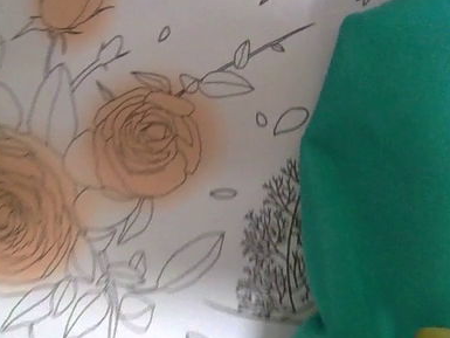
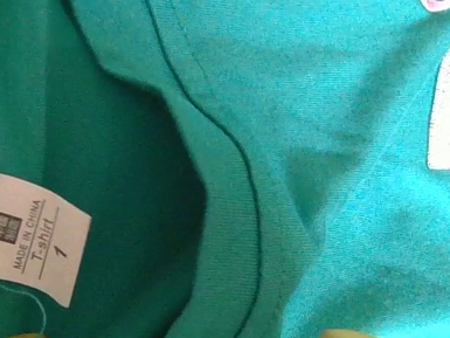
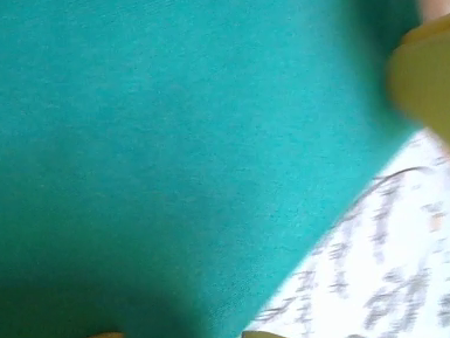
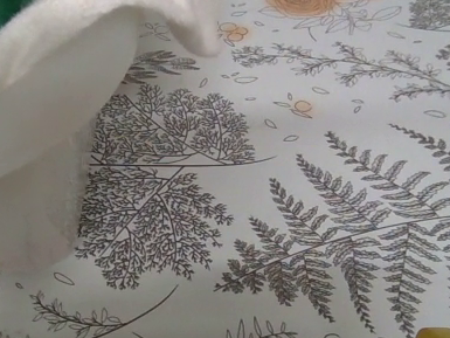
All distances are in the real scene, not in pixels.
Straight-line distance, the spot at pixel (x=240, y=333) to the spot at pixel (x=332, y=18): 19 cm.
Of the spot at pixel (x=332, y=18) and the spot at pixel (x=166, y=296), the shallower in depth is the spot at pixel (x=166, y=296).
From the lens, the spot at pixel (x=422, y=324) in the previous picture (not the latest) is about 22 cm away.
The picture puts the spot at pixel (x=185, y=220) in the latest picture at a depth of 18 cm.
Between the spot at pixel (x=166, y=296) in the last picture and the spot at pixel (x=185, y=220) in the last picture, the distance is 3 cm.
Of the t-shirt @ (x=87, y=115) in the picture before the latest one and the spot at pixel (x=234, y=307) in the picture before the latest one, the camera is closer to the t-shirt @ (x=87, y=115) in the picture before the latest one.
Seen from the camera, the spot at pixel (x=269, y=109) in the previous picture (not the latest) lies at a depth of 11 cm.
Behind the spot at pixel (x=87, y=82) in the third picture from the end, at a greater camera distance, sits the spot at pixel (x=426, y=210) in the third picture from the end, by 5 cm.
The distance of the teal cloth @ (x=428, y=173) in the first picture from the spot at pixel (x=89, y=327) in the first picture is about 9 cm.
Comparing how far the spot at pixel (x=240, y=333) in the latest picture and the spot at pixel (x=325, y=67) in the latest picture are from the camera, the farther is the spot at pixel (x=325, y=67) in the latest picture.
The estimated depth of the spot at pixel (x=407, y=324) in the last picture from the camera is 16 cm.
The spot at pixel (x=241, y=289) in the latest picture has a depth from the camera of 16 cm.
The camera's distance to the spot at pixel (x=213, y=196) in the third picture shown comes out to 10 cm.
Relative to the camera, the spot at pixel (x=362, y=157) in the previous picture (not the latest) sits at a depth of 14 cm.
